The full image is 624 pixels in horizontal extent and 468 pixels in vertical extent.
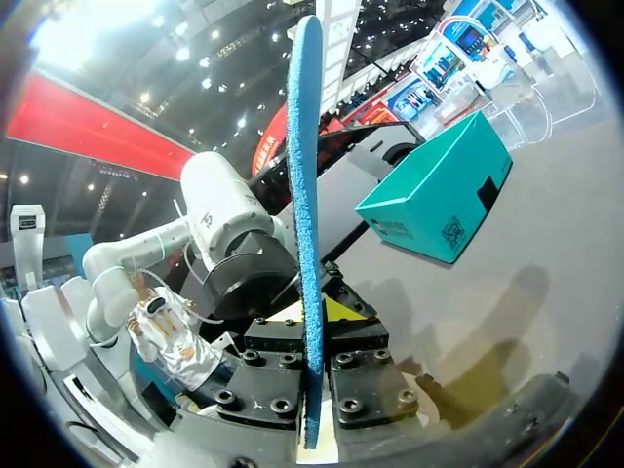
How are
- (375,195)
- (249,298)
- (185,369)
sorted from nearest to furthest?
(249,298), (375,195), (185,369)

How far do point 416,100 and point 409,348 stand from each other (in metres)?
7.70

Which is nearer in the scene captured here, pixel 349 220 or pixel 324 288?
pixel 324 288

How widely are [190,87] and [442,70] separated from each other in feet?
23.97

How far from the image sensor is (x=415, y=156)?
0.62 metres

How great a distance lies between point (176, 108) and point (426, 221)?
6027mm

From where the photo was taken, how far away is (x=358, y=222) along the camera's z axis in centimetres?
267.5

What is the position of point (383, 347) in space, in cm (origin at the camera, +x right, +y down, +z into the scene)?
(2.7, 5.0, 7.1)

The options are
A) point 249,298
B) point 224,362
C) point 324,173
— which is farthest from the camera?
point 324,173

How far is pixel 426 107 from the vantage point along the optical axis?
5.39 metres

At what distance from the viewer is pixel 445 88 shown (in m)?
4.66

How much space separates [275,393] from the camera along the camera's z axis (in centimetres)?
4.8

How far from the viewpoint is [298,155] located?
0.07 metres

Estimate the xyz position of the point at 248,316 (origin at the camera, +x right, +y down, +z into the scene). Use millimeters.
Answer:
(-66, 88, 178)

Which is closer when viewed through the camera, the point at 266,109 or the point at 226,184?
the point at 226,184

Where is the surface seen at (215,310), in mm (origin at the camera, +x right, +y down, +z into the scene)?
(-83, 71, 146)

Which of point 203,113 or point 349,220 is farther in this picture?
point 203,113

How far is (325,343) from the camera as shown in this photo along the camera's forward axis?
75 mm

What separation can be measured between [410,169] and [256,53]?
19.448 ft

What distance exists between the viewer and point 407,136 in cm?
263.1

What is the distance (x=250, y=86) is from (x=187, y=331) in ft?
19.95

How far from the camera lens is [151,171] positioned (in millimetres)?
4247

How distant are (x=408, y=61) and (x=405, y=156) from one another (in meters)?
6.80
